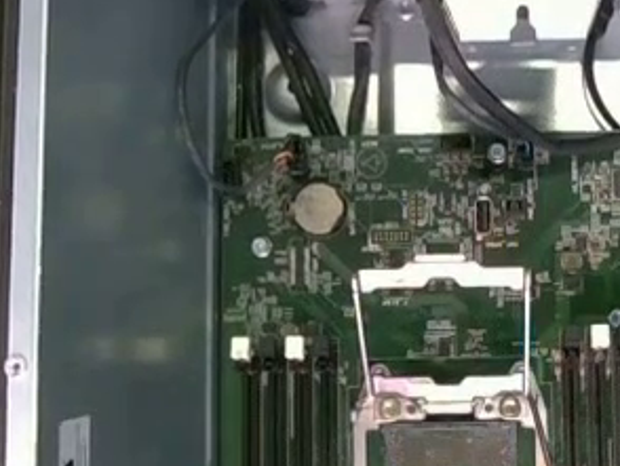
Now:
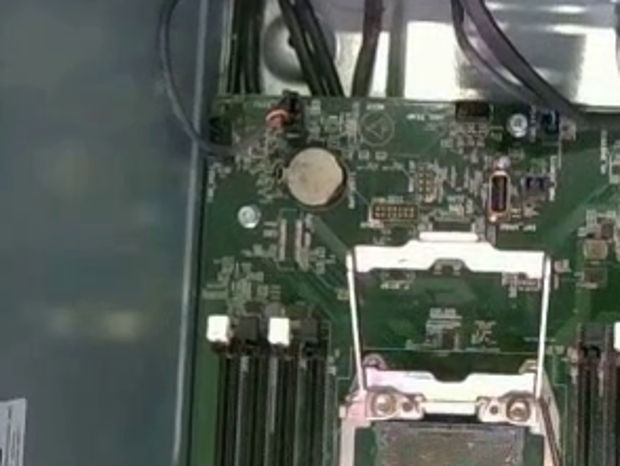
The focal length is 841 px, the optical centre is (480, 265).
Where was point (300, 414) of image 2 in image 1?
[316, 420]
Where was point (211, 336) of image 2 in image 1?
[235, 355]
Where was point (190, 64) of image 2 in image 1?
[203, 114]
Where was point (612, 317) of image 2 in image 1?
[589, 320]
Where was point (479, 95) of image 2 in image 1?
[462, 128]
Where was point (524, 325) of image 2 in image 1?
[511, 331]
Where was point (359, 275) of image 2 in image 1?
[363, 295]
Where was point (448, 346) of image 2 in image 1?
[444, 353]
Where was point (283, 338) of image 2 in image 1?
[298, 354]
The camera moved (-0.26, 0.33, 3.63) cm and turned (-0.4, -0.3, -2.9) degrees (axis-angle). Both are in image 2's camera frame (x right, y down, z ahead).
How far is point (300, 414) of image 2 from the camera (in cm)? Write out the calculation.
In image 1: (316, 420)
Lens distortion: small
With the camera's turn undone = (316, 420) rotated by (0.4, 0.3, 2.9) degrees = (313, 405)
Disparity in x = 313 - 300 = 13 px
Pixels from centre = 313 - 480 = -167 px
Depth = (focal length · move right - pixels from centre · move ahead) / disparity = (841 · (-0.26) - (-167) · 3.63) / 13 = (-218.66 - (-606.21)) / 13 = 387.55 / 13 = 29.8 cm
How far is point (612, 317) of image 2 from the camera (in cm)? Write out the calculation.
In image 1: (589, 320)
Lens distortion: small
With the camera's turn undone = (589, 320) rotated by (0.4, 0.3, 2.9) degrees = (591, 320)
Disparity in x = 591 - 612 = -21 px
Pixels from centre = 591 - 480 = 111 px
Depth = (focal length · move right - pixels from centre · move ahead) / disparity = (841 · (-0.26) - 111 · 3.63) / (-21) = (-218.66 - 402.93) / (-21) = -621.59 / (-21) = 29.6 cm
